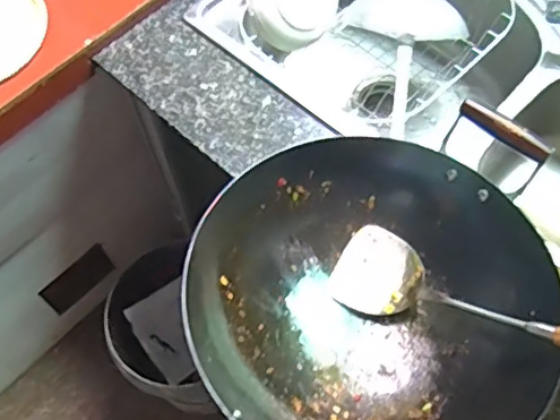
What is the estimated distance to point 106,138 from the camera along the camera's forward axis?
1108 mm

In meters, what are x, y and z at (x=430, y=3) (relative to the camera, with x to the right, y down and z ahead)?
(0.219, -0.300, 0.918)

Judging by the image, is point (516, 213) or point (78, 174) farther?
point (78, 174)

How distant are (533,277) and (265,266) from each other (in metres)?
0.275

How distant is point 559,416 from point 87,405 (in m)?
1.027

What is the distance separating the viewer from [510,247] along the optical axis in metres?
0.659

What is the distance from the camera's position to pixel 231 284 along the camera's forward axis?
663 mm

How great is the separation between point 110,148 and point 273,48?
0.361 metres

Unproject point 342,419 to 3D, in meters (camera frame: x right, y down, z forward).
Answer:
(0.060, 0.203, 0.623)

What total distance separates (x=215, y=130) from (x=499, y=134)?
1.163 feet

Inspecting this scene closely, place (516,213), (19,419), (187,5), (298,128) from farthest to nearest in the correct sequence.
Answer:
(19,419), (187,5), (298,128), (516,213)

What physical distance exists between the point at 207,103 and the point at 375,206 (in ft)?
0.902

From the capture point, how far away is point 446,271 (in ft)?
2.305

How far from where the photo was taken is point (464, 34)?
923 millimetres

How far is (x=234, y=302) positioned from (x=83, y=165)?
22.32 inches

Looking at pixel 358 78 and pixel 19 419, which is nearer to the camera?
pixel 358 78

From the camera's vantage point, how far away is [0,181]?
931 mm

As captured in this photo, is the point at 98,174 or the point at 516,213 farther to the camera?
the point at 98,174

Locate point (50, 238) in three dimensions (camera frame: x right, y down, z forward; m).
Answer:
(-0.425, 0.052, 1.193)

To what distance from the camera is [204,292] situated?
61.8 centimetres

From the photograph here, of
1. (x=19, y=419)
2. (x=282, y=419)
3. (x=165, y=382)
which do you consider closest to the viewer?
(x=282, y=419)

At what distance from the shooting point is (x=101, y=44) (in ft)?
2.897

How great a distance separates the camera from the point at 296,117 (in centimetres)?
83.1
